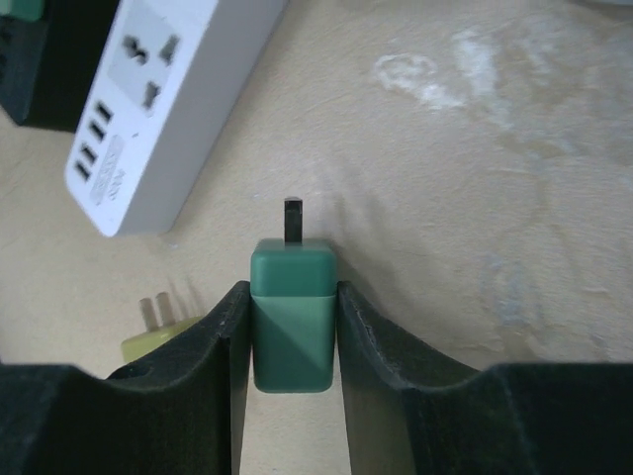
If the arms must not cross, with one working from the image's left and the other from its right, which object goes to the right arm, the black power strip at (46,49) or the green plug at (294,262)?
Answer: the green plug
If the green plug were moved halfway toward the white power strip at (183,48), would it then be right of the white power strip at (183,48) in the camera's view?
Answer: yes
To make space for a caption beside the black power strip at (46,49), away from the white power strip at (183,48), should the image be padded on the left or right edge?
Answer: left
